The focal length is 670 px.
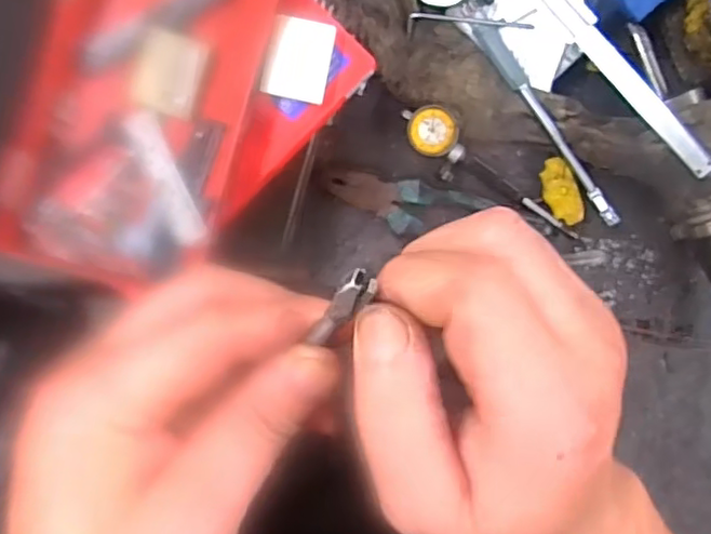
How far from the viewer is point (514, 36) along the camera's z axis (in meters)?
0.526

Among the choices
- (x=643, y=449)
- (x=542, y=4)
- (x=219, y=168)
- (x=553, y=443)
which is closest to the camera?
(x=553, y=443)

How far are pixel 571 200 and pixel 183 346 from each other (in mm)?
420

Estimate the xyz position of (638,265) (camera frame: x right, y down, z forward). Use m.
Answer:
(0.241, -0.001, 0.559)

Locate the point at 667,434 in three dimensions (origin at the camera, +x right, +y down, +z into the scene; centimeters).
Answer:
(72.9, 39.0, 155.1)

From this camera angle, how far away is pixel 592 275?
0.560m

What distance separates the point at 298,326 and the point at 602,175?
0.412m

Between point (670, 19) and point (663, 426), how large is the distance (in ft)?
4.155

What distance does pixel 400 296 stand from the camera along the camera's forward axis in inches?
7.39

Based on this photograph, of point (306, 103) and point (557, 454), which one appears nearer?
point (557, 454)

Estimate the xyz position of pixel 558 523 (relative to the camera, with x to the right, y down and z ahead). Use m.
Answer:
(0.058, 0.074, 0.195)

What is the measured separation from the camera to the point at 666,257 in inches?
21.72

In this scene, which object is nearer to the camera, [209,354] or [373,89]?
[209,354]

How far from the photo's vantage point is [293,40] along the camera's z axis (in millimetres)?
440

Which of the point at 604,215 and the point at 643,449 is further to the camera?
the point at 643,449

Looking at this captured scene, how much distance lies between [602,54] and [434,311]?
398 mm

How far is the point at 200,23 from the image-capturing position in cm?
43.8

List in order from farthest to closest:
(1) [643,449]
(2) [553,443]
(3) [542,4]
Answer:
(1) [643,449] > (3) [542,4] > (2) [553,443]

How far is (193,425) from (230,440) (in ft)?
0.039

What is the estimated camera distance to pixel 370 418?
0.192 m

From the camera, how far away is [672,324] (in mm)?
570

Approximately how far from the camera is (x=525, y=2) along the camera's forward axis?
511 millimetres
